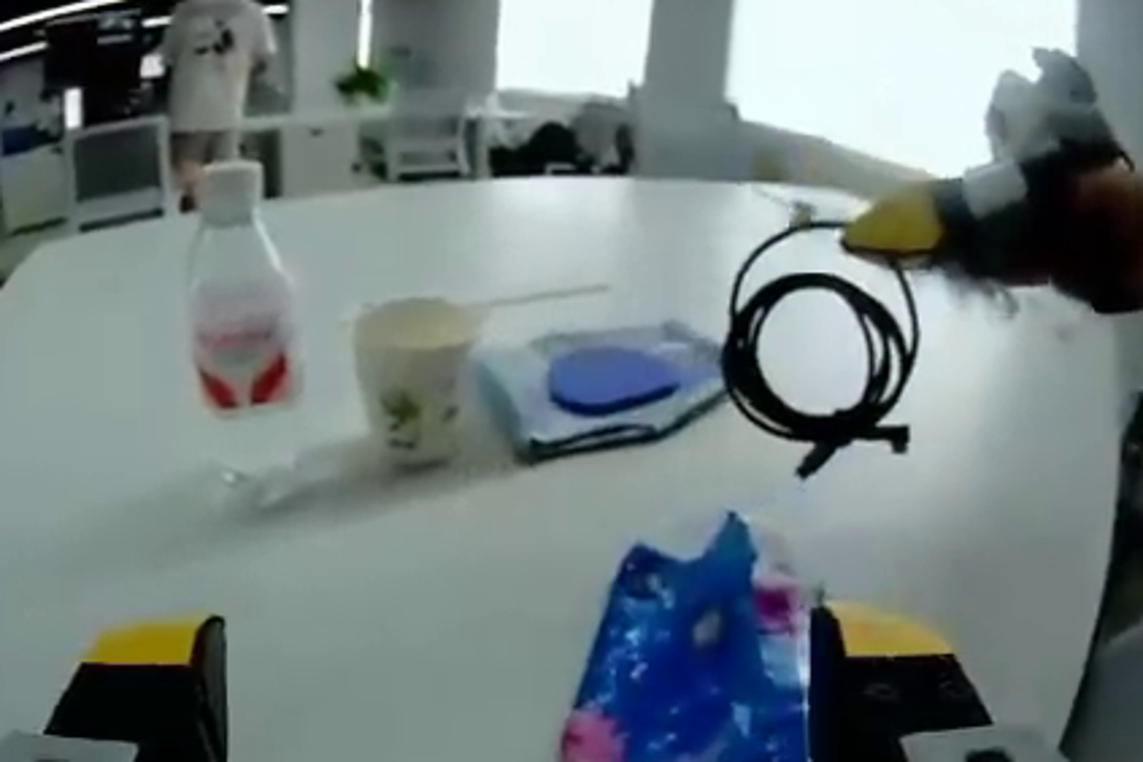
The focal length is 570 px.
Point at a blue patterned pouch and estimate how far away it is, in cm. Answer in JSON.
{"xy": [693, 676], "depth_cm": 20.1}
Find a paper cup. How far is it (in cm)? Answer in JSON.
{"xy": [412, 376], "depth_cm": 29.6}
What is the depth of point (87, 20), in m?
1.986
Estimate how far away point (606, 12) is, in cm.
304.1
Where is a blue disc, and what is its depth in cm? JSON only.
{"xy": [601, 376], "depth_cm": 41.6}
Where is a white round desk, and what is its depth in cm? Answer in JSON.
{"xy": [122, 522], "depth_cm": 26.5}
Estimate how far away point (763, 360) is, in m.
0.486
